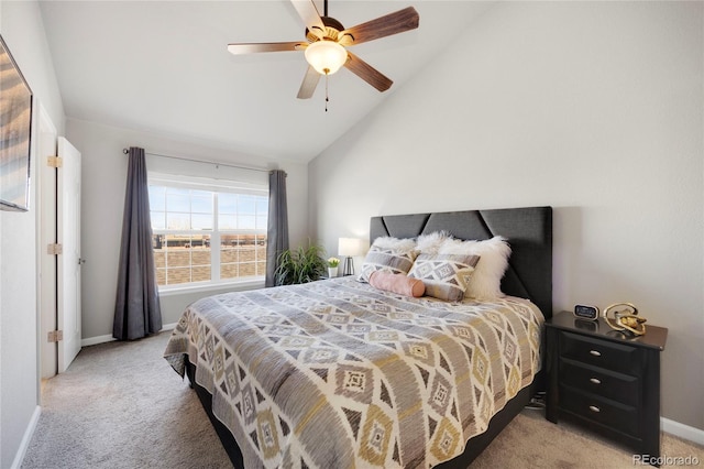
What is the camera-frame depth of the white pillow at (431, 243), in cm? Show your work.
Edges: (415, 244), (451, 237)
True size parallel to the image plane ~ 35.7 cm
Apparent size = sqrt((451 - 415)**2 + (244 - 237)**2) = 37 px
Focal length ~ 280 px
Distance = focal length * true size / apparent size = 280 * 35.7 / 37 = 270.2 cm
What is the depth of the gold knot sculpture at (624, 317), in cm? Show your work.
Edges: (602, 312), (646, 324)
True size parallel to the image plane ~ 27.8 cm
Apparent size = sqrt((646 - 602)**2 + (324 - 312)**2) = 46 px
Distance = focal length * true size / apparent size = 280 * 27.8 / 46 = 169.2 cm
